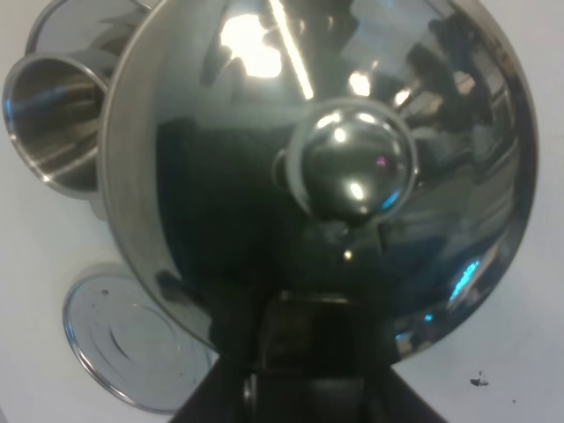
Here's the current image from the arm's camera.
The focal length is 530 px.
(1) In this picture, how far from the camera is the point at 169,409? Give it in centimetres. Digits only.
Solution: 31.8
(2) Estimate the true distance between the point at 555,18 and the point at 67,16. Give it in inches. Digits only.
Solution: 7.3
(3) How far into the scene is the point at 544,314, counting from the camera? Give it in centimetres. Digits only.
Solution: 21.5
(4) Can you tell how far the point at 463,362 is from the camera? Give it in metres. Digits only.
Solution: 0.238
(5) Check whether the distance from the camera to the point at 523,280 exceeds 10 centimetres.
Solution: yes
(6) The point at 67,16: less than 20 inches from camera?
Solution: yes
